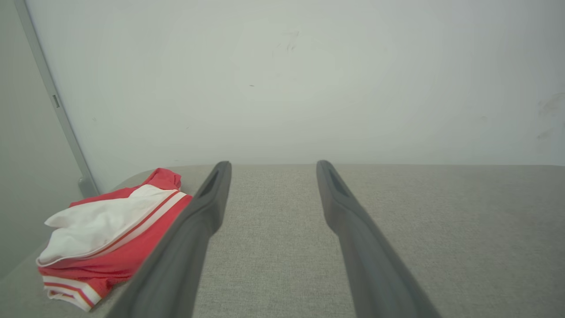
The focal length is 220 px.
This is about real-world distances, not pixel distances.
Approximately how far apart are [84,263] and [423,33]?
0.766m

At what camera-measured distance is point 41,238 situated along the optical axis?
608 mm

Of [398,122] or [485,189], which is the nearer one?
[485,189]

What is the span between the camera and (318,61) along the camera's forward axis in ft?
1.865

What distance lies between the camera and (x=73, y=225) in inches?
9.70

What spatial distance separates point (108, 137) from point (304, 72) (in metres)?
0.672

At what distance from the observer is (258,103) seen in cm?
62.5

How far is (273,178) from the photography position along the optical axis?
1.463 ft

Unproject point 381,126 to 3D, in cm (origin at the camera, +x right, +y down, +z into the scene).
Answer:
(29.0, -7.4, 63.0)

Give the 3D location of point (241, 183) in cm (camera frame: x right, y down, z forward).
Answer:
(-8.0, 6.2, 43.4)

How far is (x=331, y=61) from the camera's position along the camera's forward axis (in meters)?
0.567

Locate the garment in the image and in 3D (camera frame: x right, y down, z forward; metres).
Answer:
(111, 229), at (-0.203, 0.092, 0.251)

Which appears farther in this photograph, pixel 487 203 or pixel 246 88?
pixel 246 88

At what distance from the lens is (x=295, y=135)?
656mm

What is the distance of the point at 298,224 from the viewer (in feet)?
1.043

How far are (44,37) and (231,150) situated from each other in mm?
625

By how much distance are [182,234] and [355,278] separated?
5.5cm

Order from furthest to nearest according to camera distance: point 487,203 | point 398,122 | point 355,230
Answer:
point 398,122 → point 487,203 → point 355,230
